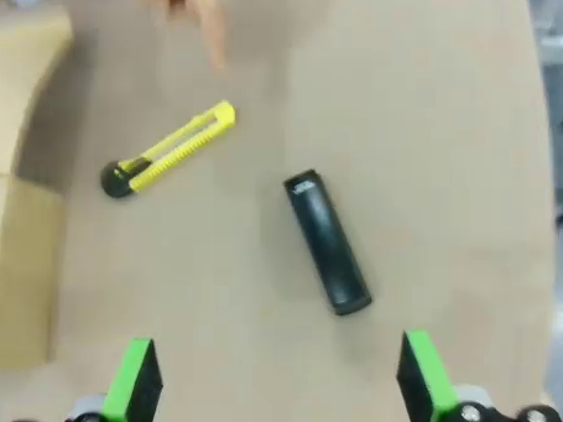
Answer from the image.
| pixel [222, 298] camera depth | 0.383 m |
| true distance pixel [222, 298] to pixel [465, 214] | 0.222 m |
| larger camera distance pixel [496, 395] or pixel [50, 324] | Pixel [50, 324] |
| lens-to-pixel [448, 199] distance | 0.365 m |
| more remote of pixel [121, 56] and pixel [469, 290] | Pixel [121, 56] |
